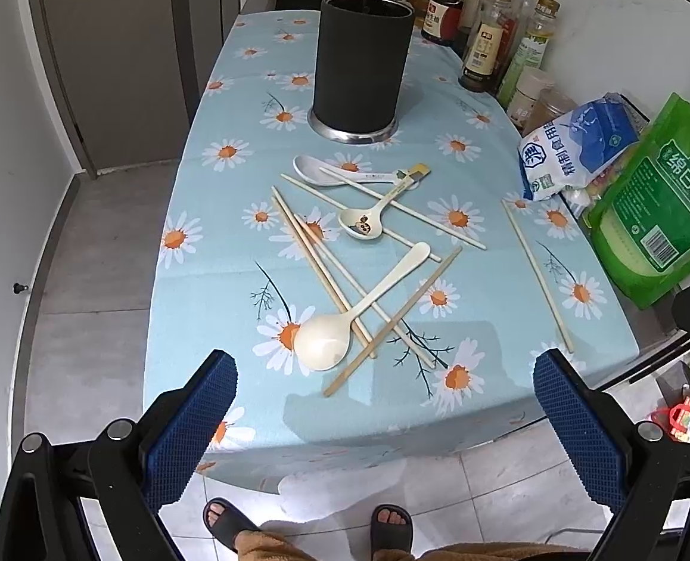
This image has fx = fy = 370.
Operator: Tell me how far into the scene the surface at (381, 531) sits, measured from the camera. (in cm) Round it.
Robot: 87
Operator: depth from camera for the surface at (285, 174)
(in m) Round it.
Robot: 0.38
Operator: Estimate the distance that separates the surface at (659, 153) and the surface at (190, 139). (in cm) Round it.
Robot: 55
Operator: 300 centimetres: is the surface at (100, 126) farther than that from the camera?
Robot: no
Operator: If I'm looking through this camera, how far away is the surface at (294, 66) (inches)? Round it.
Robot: 21
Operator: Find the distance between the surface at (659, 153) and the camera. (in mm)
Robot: 261
